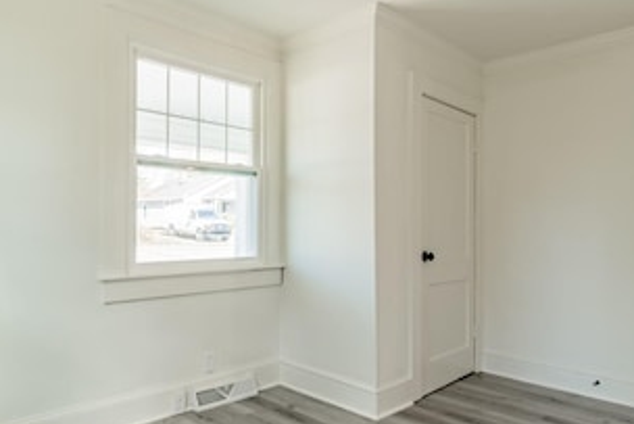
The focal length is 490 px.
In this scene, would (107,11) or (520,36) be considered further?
(520,36)

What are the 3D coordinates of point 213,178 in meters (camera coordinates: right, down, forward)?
(-0.71, -0.22, 3.33)

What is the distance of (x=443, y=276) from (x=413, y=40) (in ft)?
5.56

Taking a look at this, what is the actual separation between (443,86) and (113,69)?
7.47ft

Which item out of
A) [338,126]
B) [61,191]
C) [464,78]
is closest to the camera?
[61,191]

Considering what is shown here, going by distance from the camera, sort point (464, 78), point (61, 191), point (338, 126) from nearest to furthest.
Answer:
point (61, 191) → point (338, 126) → point (464, 78)

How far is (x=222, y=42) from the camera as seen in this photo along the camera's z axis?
3314 mm

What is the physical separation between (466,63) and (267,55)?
1.57 metres

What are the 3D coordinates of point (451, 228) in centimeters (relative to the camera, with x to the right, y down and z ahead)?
(101, 13, 380)

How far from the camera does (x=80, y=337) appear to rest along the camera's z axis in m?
2.62

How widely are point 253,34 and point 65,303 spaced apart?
2.14 metres

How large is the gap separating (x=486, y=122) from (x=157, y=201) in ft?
8.87

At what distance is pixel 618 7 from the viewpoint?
10.3 feet

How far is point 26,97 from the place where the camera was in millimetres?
2433

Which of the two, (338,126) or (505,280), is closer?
(338,126)

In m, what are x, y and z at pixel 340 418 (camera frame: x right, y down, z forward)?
(0.14, 1.27, 3.00)

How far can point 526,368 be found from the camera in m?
3.84

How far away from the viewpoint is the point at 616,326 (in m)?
3.48

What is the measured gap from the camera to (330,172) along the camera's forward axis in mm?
3345

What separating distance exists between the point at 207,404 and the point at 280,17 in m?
2.55

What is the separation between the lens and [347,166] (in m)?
3.25

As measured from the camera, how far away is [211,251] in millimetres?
3322
